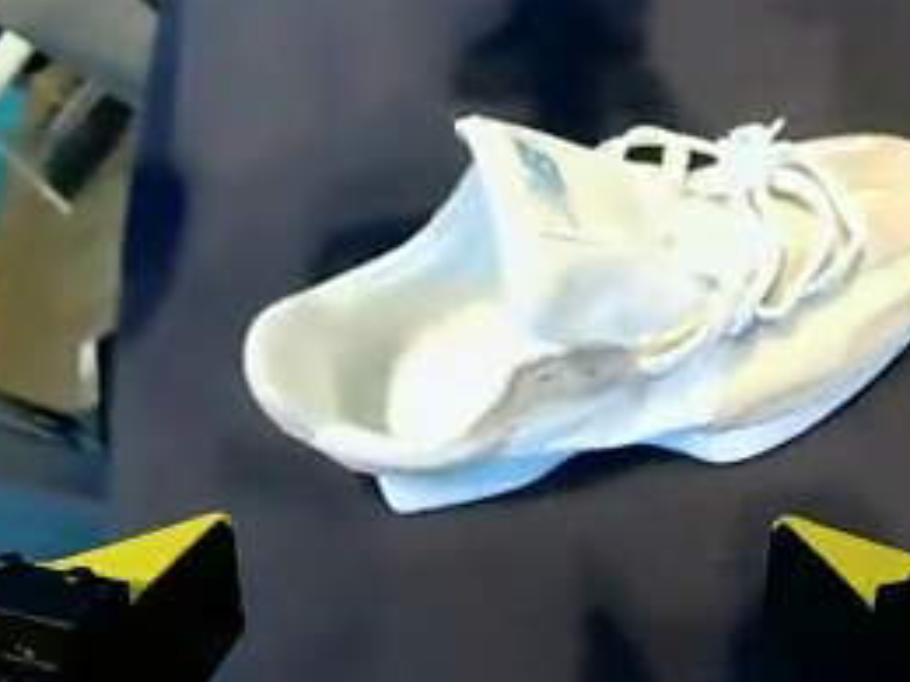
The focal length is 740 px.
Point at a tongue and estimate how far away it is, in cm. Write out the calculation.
Location: (575, 222)
Edges: (559, 140), (616, 343)
Size in the image = √((616 − 559)² + (343 − 140)²) = 211 px
True size ≈ 6.0 cm
Depth = focal length × true size ÷ size in the image = 740 × 6.0 ÷ 211 = 21.0 cm
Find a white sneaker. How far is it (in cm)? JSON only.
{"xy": [691, 302], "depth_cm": 22.5}
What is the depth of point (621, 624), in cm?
28.4
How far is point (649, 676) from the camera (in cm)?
27.0
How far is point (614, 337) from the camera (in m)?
0.214
